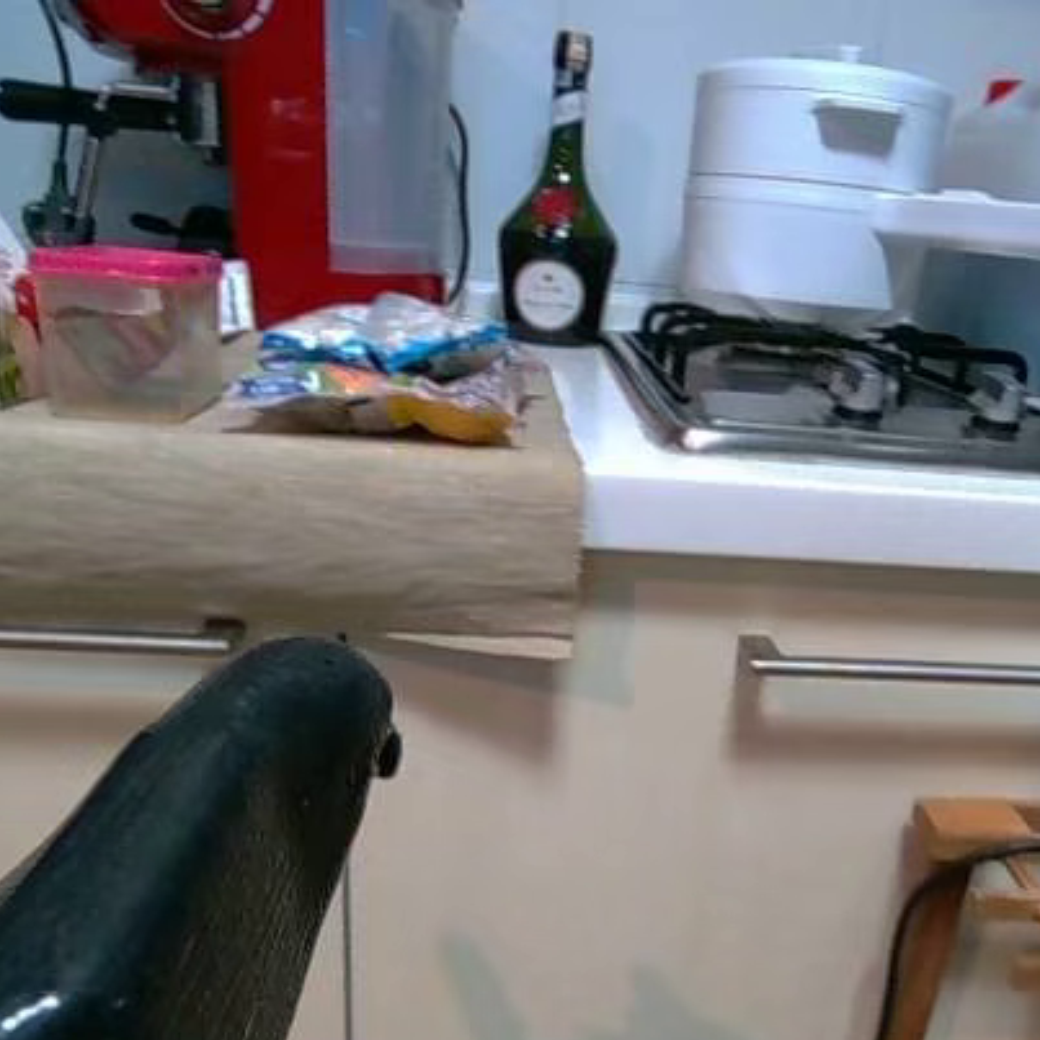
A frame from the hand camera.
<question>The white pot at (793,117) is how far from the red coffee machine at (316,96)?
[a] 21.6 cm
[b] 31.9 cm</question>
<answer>[b] 31.9 cm</answer>
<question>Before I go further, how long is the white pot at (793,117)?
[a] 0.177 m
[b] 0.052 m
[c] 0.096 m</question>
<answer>[a] 0.177 m</answer>
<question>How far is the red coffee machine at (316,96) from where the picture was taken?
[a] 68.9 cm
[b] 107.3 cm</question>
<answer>[a] 68.9 cm</answer>
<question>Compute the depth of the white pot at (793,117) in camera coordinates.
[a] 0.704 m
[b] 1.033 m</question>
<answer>[a] 0.704 m</answer>
